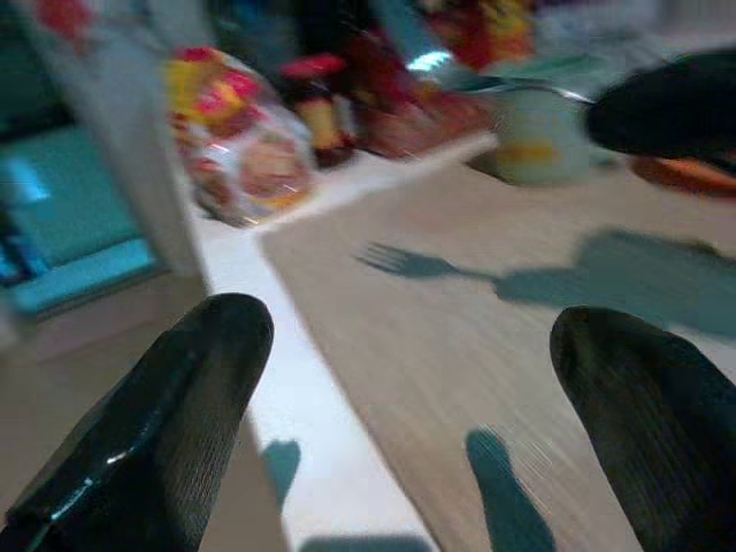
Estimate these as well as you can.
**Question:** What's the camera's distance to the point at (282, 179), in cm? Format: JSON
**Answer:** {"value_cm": 40.5}

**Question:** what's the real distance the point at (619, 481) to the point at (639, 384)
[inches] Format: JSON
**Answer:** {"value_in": 0.8}

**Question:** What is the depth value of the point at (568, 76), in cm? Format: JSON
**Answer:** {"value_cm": 31.0}

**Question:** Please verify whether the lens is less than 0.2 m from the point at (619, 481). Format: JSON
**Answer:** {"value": true}

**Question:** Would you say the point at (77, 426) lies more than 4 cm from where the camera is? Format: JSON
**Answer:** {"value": true}

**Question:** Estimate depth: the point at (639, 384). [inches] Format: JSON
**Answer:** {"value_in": 2.9}

